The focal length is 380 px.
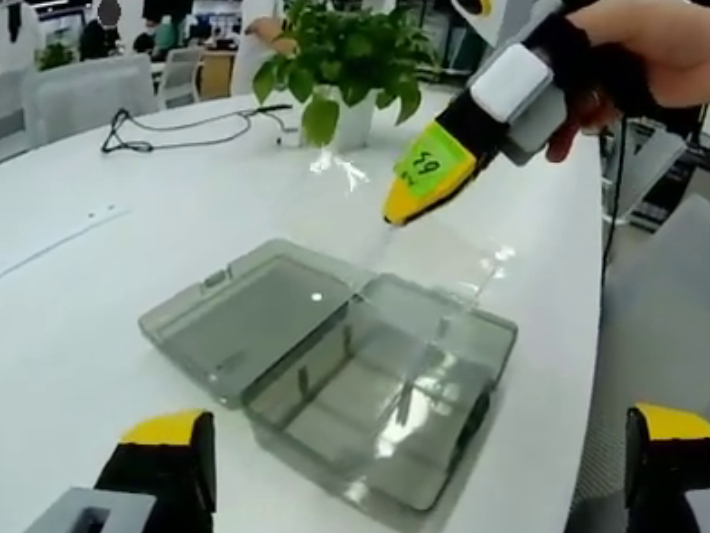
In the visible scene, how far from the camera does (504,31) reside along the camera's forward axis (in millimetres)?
170

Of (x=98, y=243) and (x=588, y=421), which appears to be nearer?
(x=588, y=421)

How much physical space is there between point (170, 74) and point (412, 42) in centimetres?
242.6

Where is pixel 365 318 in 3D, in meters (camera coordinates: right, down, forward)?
(0.008, 0.040, 0.291)

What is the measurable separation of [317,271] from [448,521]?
22.4 cm

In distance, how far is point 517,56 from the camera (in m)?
0.13

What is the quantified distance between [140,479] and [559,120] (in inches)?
7.62

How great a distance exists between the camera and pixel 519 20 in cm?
15.4

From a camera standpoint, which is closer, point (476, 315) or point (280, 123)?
point (476, 315)

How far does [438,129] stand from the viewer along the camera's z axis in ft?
0.48

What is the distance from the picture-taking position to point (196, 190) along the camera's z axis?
0.51m

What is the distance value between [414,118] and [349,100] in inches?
19.61

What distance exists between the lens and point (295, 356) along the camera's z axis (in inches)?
9.05

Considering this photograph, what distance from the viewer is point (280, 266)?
1.112 feet

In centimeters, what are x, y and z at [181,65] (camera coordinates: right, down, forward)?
(-135.3, -143.8, 233.9)

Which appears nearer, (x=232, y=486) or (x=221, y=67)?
(x=232, y=486)

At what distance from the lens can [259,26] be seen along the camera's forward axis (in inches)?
50.35

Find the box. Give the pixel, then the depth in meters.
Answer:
[327,360], 0.261 meters
